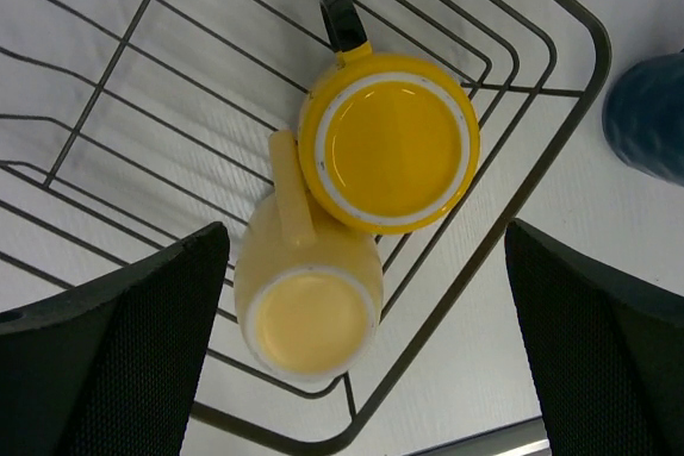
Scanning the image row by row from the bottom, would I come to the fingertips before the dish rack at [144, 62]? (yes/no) Yes.
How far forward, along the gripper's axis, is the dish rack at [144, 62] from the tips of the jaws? 0.151 meters.
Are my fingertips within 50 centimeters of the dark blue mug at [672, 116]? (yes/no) Yes.
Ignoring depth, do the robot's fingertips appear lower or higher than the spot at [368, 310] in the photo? Higher.
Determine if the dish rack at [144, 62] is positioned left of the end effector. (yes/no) Yes.
